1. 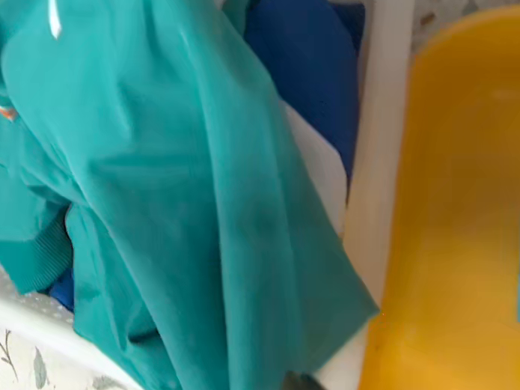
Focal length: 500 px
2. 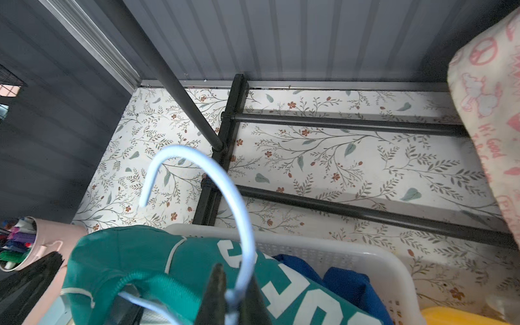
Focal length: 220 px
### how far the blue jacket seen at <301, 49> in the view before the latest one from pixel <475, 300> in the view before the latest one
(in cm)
15.6 centimetres

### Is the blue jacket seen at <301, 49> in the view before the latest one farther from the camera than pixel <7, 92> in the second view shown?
no

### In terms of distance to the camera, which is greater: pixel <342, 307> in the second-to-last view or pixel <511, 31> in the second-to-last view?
pixel <511, 31> in the second-to-last view

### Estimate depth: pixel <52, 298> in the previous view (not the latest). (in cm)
30.6 centimetres

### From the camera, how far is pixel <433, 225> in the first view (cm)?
32.9 centimetres

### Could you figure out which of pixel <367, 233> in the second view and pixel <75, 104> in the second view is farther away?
pixel <75, 104> in the second view

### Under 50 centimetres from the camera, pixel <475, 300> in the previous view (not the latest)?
yes

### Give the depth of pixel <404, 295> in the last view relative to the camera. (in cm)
26.6 centimetres

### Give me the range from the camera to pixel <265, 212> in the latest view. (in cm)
43.1 centimetres

